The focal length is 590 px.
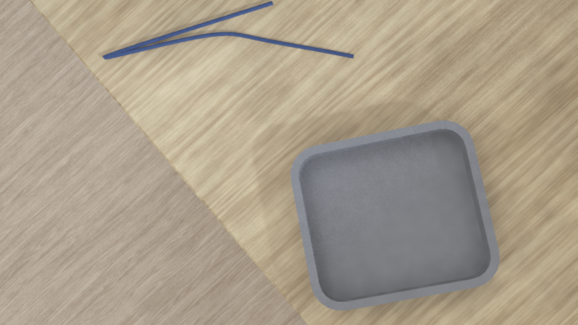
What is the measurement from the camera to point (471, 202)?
1.549 feet

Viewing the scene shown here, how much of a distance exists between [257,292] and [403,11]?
90.7 cm

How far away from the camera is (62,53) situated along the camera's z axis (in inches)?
55.28

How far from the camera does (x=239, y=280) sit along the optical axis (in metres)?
1.296

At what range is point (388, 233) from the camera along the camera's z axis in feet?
1.563

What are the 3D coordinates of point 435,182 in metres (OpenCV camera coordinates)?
(0.119, 0.016, 0.477)

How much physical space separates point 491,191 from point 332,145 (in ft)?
0.440

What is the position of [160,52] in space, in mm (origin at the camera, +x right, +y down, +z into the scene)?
(-114, -97, 519)

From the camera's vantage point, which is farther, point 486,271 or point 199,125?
point 199,125

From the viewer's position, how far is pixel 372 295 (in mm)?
462

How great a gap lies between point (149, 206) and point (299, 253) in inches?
35.96

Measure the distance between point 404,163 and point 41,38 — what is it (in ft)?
3.938

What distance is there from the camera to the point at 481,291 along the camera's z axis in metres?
0.466

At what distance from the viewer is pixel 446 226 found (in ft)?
1.549

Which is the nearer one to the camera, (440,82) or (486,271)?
(486,271)

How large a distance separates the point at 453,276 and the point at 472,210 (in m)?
0.055

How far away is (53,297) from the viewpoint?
1337 millimetres

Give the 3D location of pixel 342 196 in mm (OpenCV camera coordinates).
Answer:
(44, 29, 484)

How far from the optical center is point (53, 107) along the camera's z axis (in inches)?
54.75

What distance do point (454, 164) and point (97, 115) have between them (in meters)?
1.079
